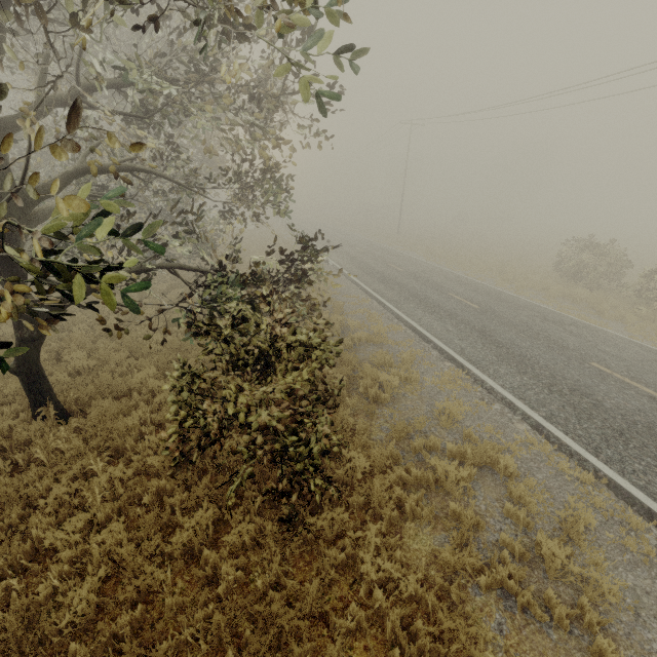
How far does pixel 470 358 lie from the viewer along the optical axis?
397 inches

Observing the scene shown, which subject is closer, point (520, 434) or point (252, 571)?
point (252, 571)

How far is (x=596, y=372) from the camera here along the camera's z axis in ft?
30.6

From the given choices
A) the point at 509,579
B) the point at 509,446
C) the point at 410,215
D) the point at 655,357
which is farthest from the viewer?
the point at 410,215

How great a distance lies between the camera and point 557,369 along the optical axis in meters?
9.45

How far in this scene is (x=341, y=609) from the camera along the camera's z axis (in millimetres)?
4230

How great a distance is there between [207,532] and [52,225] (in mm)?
4642

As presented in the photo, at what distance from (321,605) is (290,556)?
87 cm

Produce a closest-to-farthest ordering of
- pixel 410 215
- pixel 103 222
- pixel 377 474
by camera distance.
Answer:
pixel 103 222 → pixel 377 474 → pixel 410 215

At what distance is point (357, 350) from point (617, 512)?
22.9 feet

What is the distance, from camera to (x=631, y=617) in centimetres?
407

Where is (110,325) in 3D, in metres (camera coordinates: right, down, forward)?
(-7.12, -0.08, 10.72)

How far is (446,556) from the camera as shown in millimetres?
4340

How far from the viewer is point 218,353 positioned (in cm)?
501

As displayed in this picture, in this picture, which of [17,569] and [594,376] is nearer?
[17,569]

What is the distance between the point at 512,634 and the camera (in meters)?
3.92

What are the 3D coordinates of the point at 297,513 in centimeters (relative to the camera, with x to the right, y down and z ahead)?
(-45, 266, 472)

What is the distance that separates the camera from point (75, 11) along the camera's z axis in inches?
144

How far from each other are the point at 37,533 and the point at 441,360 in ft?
31.8

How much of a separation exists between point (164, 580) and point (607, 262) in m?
22.8

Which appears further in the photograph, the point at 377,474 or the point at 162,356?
the point at 162,356

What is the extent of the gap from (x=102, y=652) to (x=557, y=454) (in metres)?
7.72
